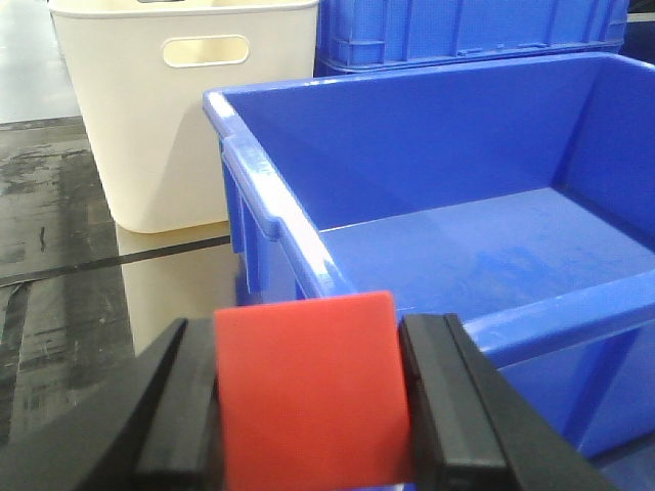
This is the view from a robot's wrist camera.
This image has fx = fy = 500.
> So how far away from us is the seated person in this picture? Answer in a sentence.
I don't see any seated person in this image.
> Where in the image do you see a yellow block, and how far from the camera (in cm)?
No yellow block in view, so I can't say.
